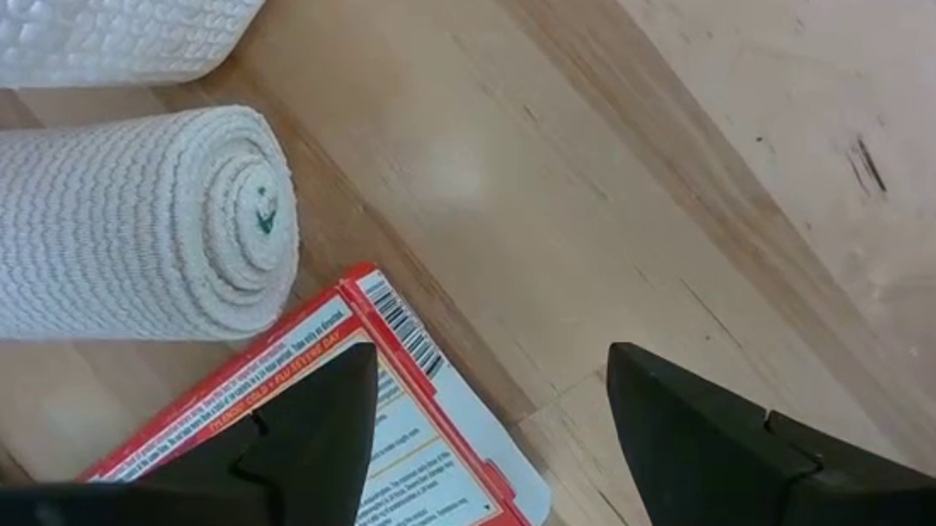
Relative to where the gripper currently aims, the white bandage roll at (106, 230) lies 0.08 metres left and 0.03 metres up.
